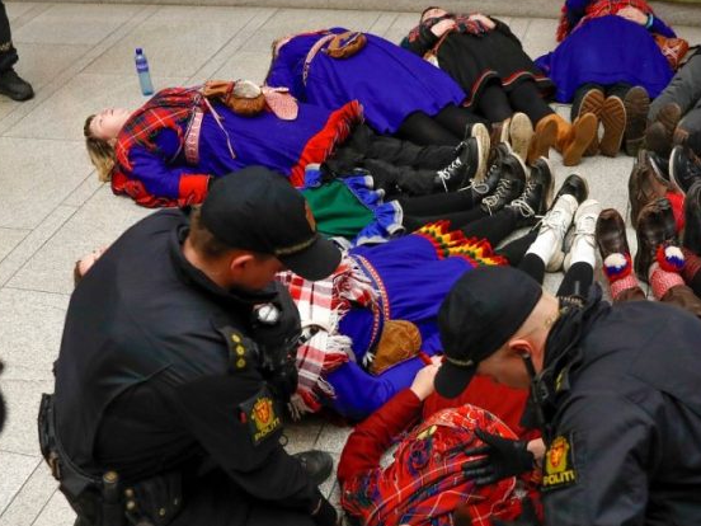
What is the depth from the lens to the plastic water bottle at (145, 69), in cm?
441.0
